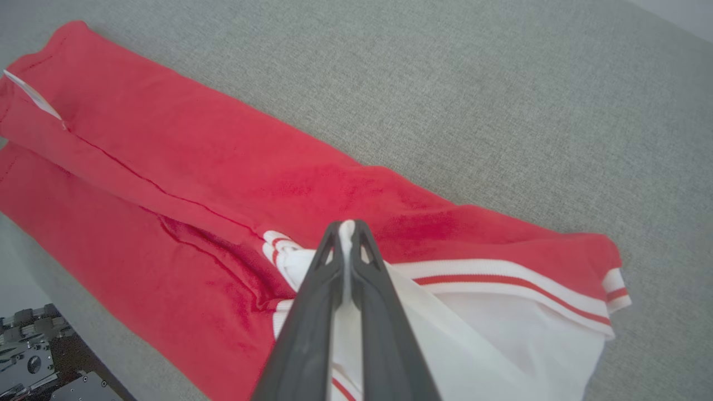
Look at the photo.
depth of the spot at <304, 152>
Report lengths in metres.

0.177 m or so.

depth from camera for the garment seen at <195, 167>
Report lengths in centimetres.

Roughly 17.9 cm from the viewpoint.

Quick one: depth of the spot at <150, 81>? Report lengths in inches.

The depth is 7.8 in.

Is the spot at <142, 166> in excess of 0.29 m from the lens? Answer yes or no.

No.

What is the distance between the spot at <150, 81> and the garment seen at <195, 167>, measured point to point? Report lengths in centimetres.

About 8.6 cm, straight-line.

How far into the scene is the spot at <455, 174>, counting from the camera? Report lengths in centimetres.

Estimated at 17.0 cm.

